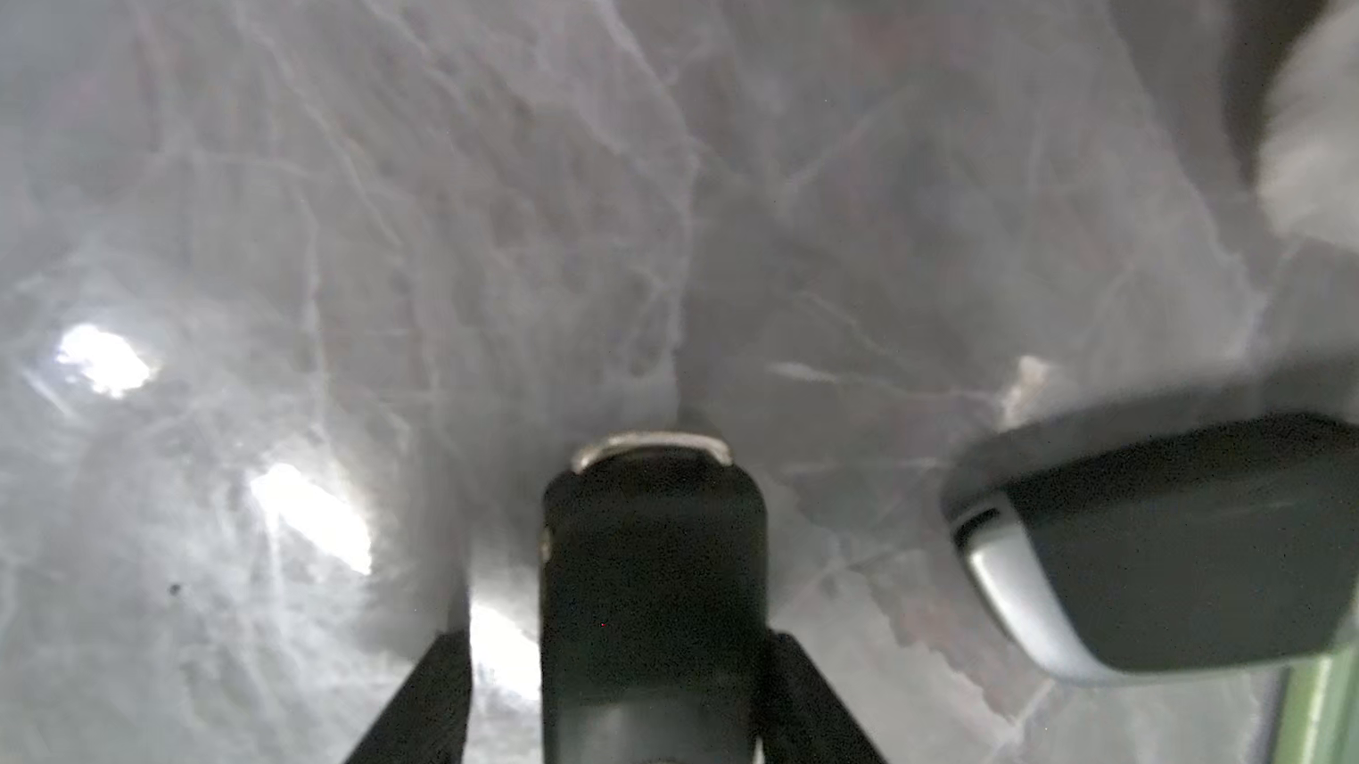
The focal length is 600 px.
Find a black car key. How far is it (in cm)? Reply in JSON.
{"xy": [653, 512], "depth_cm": 8.1}
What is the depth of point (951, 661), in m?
0.109
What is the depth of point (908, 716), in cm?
11.1
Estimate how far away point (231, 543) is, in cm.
8.5
